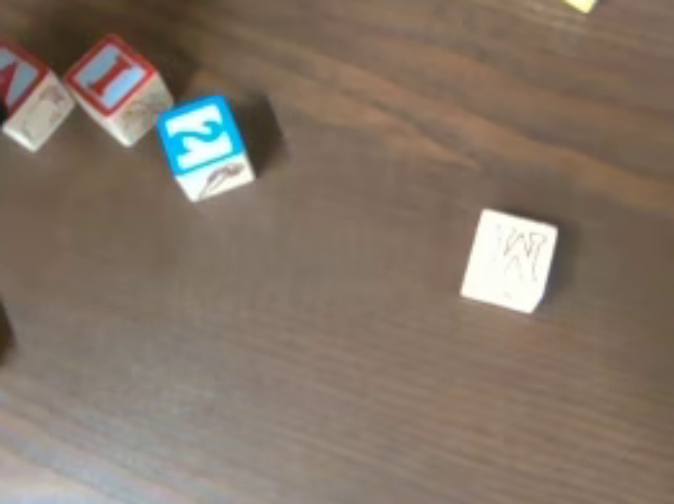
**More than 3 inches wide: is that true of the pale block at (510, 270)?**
No

